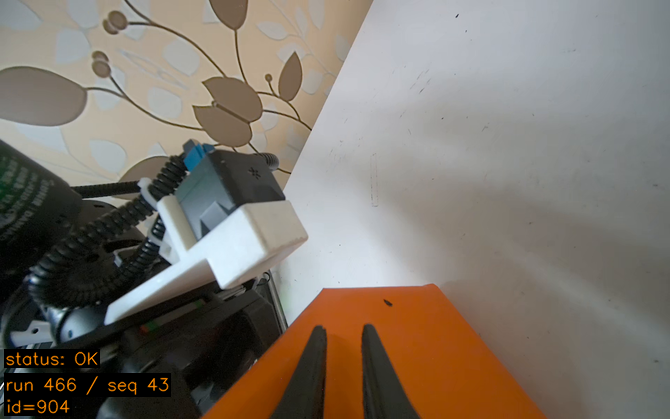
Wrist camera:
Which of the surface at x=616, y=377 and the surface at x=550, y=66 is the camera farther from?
the surface at x=550, y=66

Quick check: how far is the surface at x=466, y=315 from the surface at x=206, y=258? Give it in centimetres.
21.6 centimetres

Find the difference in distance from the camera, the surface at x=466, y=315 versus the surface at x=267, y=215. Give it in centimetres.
11.6 centimetres

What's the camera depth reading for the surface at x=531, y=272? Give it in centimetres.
18.5 centimetres

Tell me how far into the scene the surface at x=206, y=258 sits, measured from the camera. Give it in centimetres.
9.5 centimetres

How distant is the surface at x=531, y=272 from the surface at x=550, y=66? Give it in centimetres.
18.3 centimetres

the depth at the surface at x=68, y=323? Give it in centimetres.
12.3 centimetres

